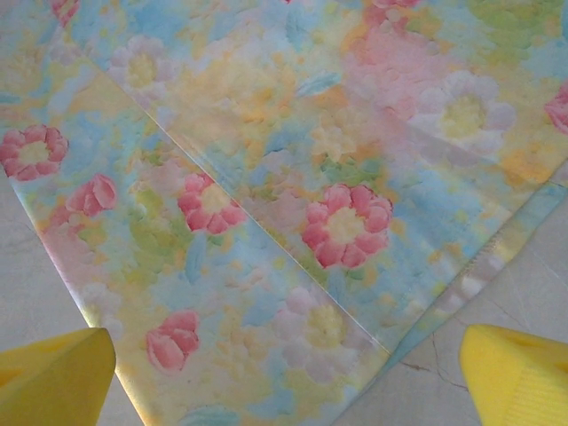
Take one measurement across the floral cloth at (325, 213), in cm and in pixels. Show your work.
Real span ≈ 31.3 cm
Endpoints: (28, 213), (547, 213)
Span in pixels = 547 - 28 = 519 px
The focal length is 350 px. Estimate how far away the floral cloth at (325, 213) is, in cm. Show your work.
Depth = focal length * real span / span in pixels = 350 * 31.3 / 519 = 21.1 cm
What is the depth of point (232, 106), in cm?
21.9
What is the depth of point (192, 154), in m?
0.219
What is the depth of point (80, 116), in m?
0.247
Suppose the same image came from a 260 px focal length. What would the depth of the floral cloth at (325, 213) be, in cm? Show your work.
Depth = focal length * real span / span in pixels = 260 * 31.3 / 519 = 15.7 cm
